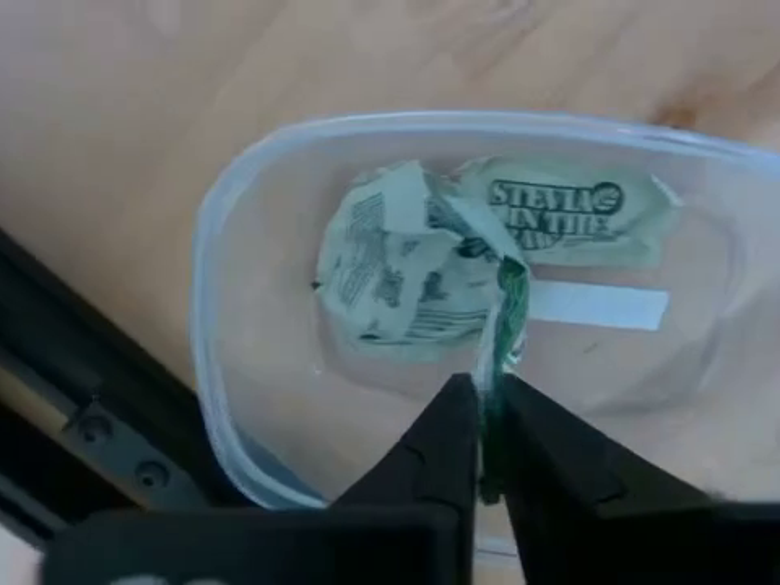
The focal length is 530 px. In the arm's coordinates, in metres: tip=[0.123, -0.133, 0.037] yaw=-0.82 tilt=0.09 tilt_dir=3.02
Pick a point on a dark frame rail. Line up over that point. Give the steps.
Dark frame rail: at (18, 405)
Spot straight below the gripper: (477, 325)
Error right in the image ≈ -0.152 m
Error up in the image ≈ -0.040 m
Image right, in the arm's axes = (cos(yaw), sin(yaw)) = (cos(-0.82), sin(-0.82)) = (0.682, -0.731)
Image up, in the arm's axes = (-sin(yaw), cos(yaw)) = (0.731, 0.682)
Move = error right × image right + error up × image up = -0.152 × (0.682, -0.731) + (-0.040) × (0.731, 0.682) = (-0.133, 0.084) m
New position = tip + move = (0.123, -0.133) + (-0.133, 0.084) = (-0.010, -0.049) m
Distance to move = √((-0.133)² + 0.084²) = 0.157 m
Lined up before the move (within 0.02 m)? 0.157 ≥ 0.02, so no
